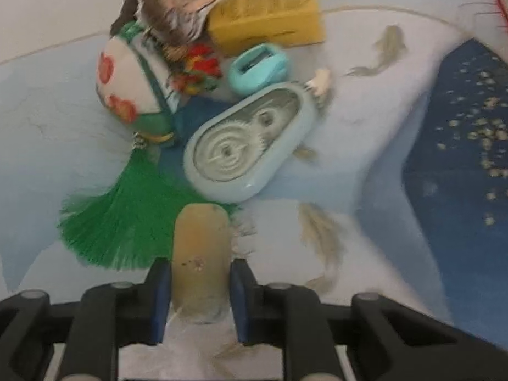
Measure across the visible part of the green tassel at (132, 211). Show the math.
Physical size ≈ 7.4 cm
Endpoints: (89, 263), (163, 174)
Apparent size = √((163 - 89)² + (263 - 174)²) = 116 px
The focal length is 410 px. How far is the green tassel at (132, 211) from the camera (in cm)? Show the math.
Distance from the camera = focal length × physical size / apparent size = 410 × 7.4 / 116 = 26.2 cm
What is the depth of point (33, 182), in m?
0.298
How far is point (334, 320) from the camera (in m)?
0.087
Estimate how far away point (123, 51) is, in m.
0.228
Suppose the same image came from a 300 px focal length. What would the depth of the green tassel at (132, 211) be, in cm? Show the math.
Distance from the camera = focal length × physical size / apparent size = 300 × 7.4 / 116 = 19.1 cm
